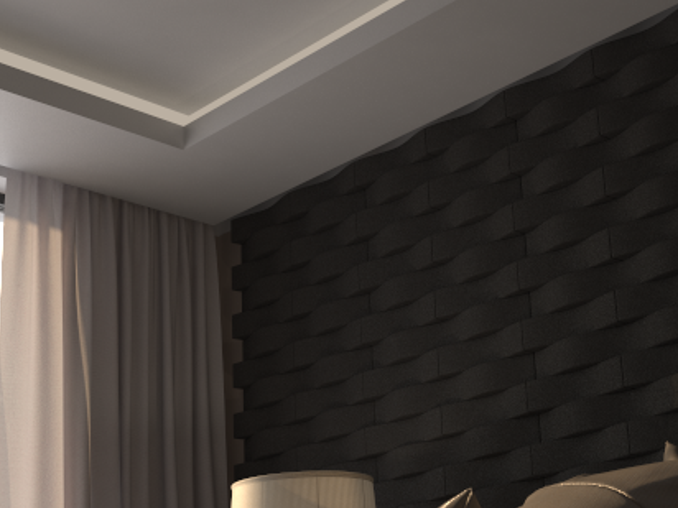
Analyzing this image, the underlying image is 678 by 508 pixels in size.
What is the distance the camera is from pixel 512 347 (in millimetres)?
4586

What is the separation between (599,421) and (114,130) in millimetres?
1971

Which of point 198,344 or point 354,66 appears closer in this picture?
point 354,66

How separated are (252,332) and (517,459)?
160cm

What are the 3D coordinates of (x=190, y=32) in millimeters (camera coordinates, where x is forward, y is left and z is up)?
(4791, 470, 717)

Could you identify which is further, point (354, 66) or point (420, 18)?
point (354, 66)

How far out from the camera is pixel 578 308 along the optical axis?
4.42 metres

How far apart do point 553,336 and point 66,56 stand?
186 cm

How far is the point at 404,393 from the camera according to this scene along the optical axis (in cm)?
496

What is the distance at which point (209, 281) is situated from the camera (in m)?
6.01

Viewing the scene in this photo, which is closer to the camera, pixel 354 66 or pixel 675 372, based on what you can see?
pixel 675 372

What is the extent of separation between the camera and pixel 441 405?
191 inches

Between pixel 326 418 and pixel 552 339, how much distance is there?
1116mm

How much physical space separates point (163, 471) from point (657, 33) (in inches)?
98.8

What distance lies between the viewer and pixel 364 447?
5.08m

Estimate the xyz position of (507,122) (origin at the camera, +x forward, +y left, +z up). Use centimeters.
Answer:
(482, -56, 44)

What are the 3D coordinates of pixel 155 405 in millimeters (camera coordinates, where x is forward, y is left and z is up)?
(5692, 687, -577)

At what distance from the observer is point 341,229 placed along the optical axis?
5437 millimetres

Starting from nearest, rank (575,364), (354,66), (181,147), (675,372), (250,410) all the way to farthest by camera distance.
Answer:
(675,372) → (575,364) → (354,66) → (181,147) → (250,410)

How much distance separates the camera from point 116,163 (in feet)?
17.7

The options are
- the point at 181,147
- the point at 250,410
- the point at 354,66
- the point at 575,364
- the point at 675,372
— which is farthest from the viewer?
the point at 250,410

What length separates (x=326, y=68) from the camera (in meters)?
4.67

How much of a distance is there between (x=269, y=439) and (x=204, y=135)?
1186 mm
